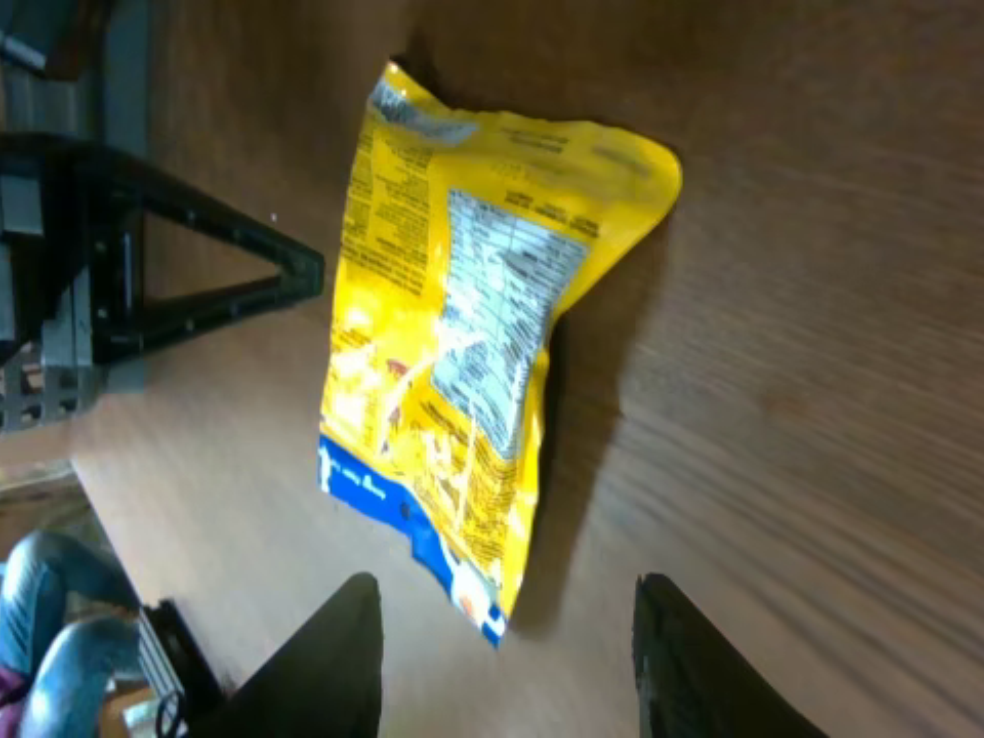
To center the packet seen at [501, 203] on the gripper's axis, what sideways and vertical motion is required?
=> 0.0 centimeters right; 3.5 centimeters up.
What is the depth gap between the gripper fingertips and the packet seen at [501, 203], along the approach direction only?
=> 11.5 centimeters.
